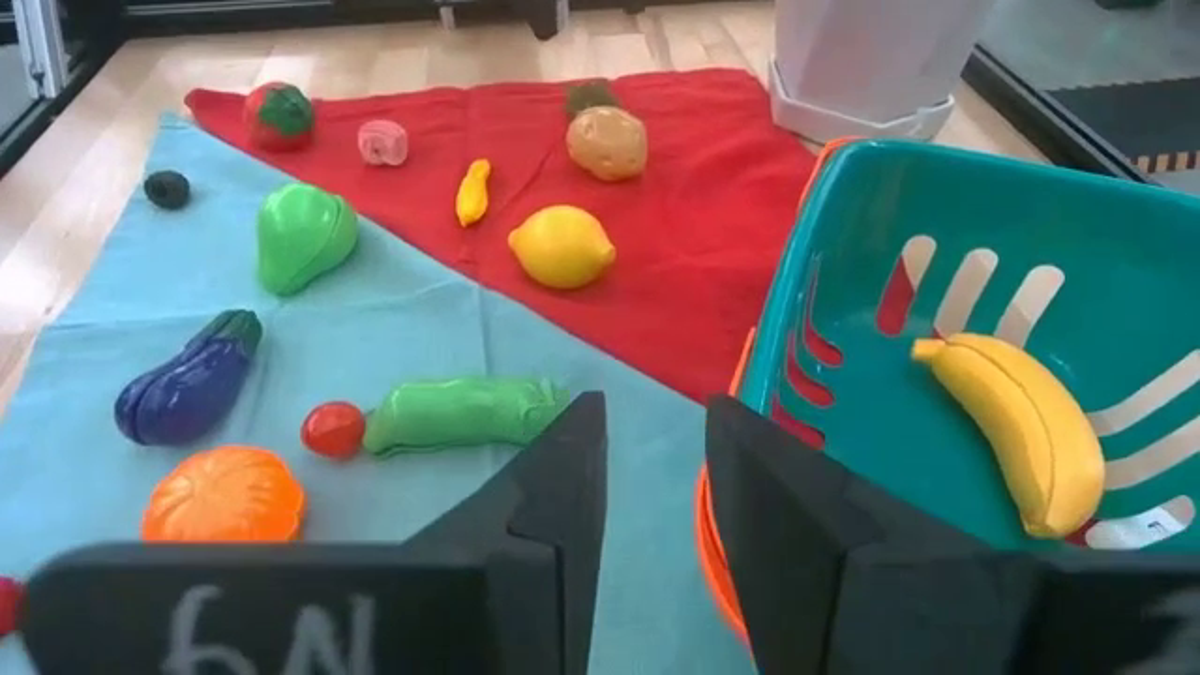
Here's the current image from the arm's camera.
1. From the camera, how far is the yellow lemon (cm)?
31.5
2. From the camera, how far is the yellow toy banana at (473, 188) (cm)?
37.8
3. What's the minimum gripper opening that fits around the yellow lemon (cm)?
4.8
